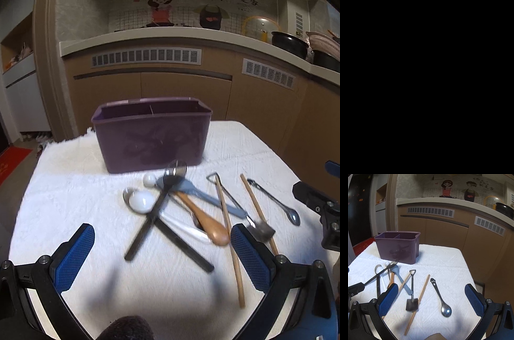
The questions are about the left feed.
Let me know the depth of the spot at (x=210, y=209). A rough figure will do.
Answer: Roughly 23 cm.
Please determine how far apart the white ceramic spoon near (x=140, y=200) and the black handle near (x=177, y=243) are. A rough figure will do.
Answer: Roughly 8 cm.
How far away from the viewer does the white ceramic spoon near (x=140, y=200) sit? A rough figure will do.
Answer: Roughly 23 cm.
Quick check: how far is the spot at (x=105, y=234) from the wooden spoon near (x=203, y=219)? A rough figure will do.
Answer: Roughly 13 cm.
Please tell me the depth of the black handle near (x=177, y=243) as seen from the camera. A rough figure will do.
Answer: Roughly 19 cm.
Which is further off, the spot at (x=155, y=310) or the wooden spoon near (x=203, y=219)?
Answer: The wooden spoon near (x=203, y=219).
Range to the spot at (x=190, y=193)? A rough figure will do.
Answer: Roughly 25 cm.
From the camera, how far is the spot at (x=105, y=234)? A rough figure will do.
Answer: Roughly 19 cm.
